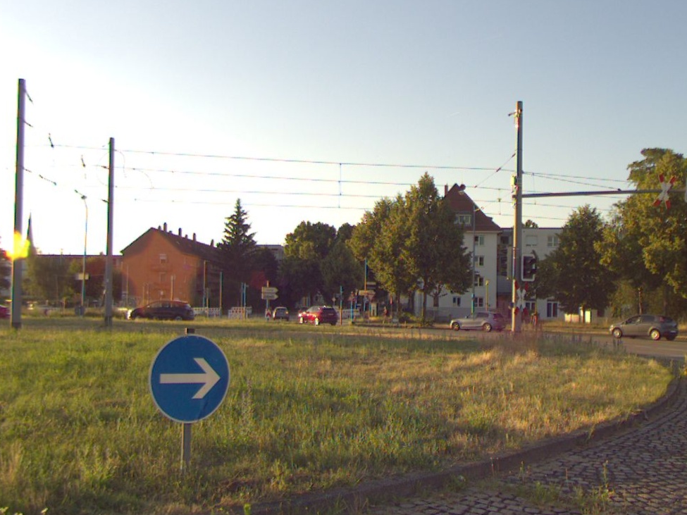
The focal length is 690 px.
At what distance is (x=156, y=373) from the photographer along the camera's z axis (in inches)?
185

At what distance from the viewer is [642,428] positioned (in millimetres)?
7450

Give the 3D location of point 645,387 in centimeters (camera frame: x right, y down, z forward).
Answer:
(442, 183, 998)

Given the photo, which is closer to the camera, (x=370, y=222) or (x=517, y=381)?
(x=517, y=381)

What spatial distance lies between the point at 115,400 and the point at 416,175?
52.7 m

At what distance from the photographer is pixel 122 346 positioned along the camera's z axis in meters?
13.1

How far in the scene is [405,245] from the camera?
56.5 metres

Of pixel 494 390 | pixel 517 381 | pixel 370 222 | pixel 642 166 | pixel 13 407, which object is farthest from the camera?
pixel 370 222

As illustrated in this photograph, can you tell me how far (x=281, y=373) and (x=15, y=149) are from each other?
1854cm

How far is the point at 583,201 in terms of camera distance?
60294mm

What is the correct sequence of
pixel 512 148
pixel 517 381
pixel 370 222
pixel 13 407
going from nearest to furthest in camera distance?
pixel 13 407 < pixel 517 381 < pixel 512 148 < pixel 370 222

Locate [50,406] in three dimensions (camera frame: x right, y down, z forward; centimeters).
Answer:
(-289, 141, 684)

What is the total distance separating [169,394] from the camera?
4.76 meters

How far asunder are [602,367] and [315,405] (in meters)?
7.63

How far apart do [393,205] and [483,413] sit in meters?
51.9

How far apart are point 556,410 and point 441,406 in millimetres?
1310

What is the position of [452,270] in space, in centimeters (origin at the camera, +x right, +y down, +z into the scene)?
(877, 108, 5579)

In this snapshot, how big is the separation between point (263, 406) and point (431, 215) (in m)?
54.0

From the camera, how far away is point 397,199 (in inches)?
2295

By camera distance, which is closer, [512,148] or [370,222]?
[512,148]

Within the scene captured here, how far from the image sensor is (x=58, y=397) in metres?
7.34

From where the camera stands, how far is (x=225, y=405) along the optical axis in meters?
6.90

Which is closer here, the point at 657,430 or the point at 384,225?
the point at 657,430
